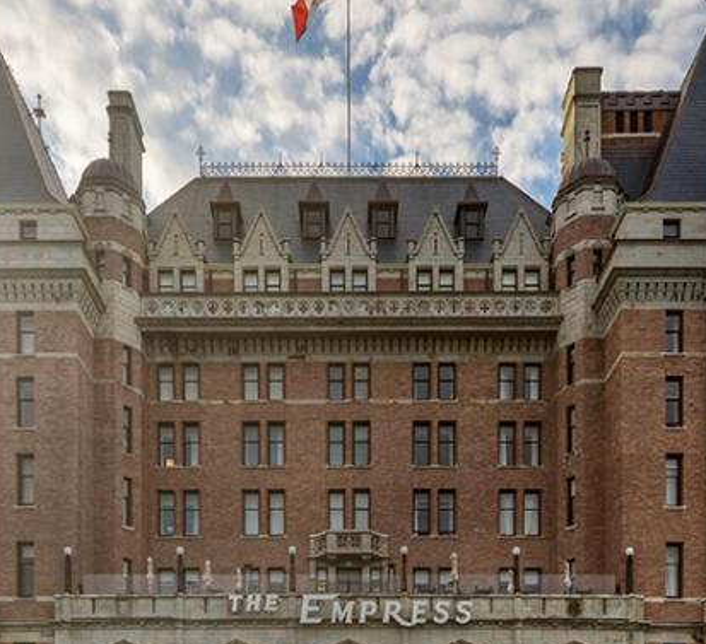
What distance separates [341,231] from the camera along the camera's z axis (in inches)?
1944

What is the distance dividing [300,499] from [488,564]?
30.4ft

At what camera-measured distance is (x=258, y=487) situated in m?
46.9

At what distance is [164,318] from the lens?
46584 millimetres

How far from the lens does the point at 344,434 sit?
4753 cm

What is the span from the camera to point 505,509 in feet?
154

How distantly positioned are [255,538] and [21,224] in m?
17.5

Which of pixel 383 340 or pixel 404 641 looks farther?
pixel 383 340

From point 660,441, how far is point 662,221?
30.2 feet

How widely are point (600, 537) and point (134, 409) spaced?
21714mm

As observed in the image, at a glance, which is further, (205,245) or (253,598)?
(205,245)

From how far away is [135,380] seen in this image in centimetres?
4643

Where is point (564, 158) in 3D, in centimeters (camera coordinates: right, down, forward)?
(1063, -819, 5132)

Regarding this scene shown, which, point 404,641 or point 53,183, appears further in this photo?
point 53,183

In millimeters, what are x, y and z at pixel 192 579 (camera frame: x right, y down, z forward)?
(-7074, 11357, 43696)

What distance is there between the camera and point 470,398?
1872 inches

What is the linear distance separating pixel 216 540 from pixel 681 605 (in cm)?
2062

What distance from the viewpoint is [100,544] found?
142ft

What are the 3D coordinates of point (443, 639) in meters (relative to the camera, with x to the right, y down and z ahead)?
(3.59, 12.61, 39.30)

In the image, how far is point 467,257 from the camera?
50373 mm

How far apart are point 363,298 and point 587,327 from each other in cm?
1026
